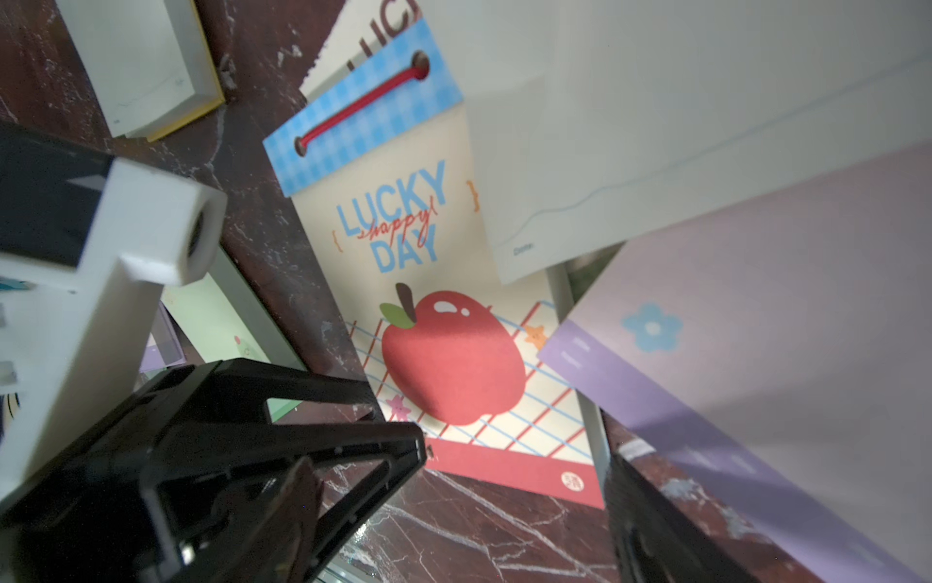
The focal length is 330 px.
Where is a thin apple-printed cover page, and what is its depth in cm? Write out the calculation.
Pixel: (448, 333)
Edge pixels: (380, 146), (524, 489)
Size in pixels = √((524 - 380)² + (489 - 146)²) = 372 px
Real size ≈ 12.5 cm
Depth = focal length · real size / size in pixels = 330 · 12.5 / 372 = 11.1 cm
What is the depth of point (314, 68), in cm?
12.0
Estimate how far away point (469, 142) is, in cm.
8.6
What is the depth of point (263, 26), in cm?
12.5
